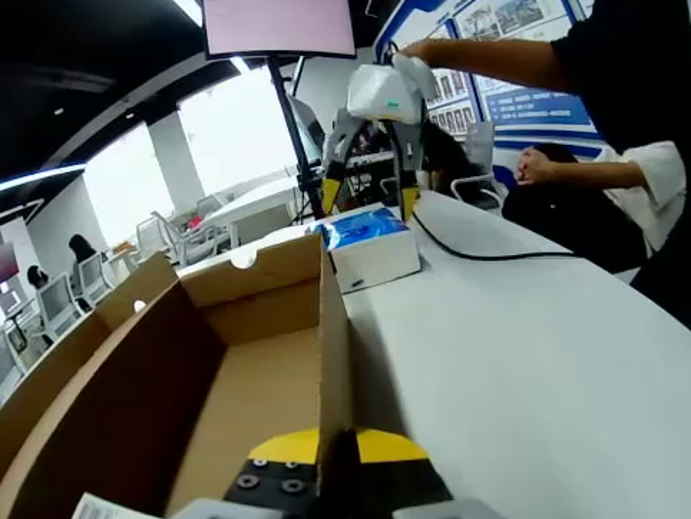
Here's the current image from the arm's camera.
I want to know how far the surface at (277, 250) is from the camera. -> 26.7 centimetres
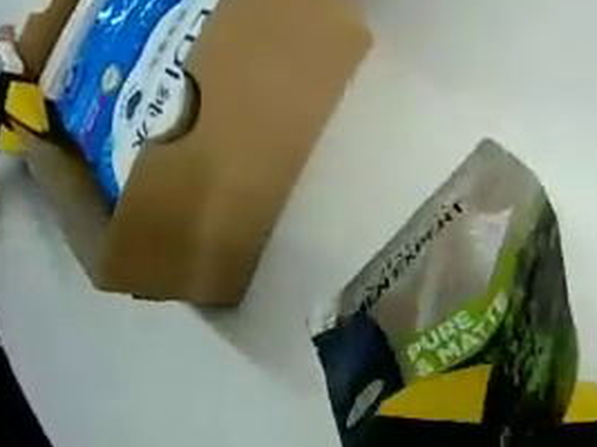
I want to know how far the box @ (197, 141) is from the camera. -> 18.0 centimetres
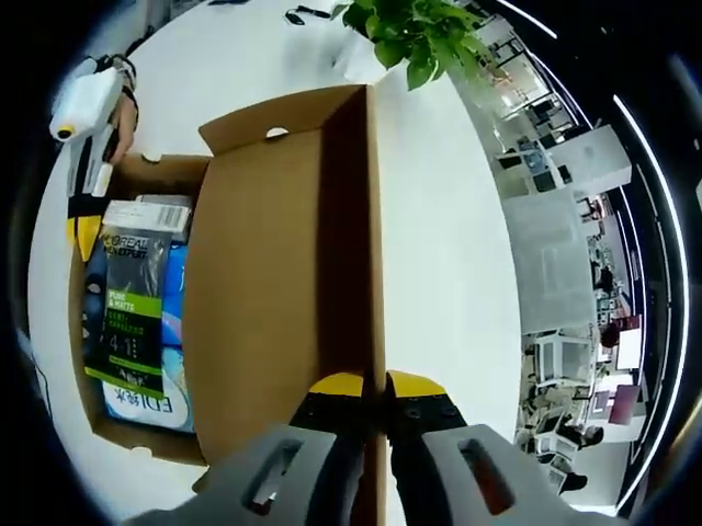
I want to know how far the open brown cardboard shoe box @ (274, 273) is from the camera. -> 14.0 centimetres
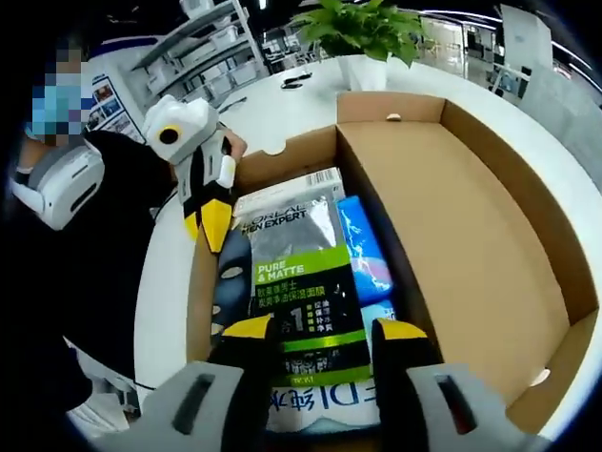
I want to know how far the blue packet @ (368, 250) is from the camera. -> 14.2 centimetres
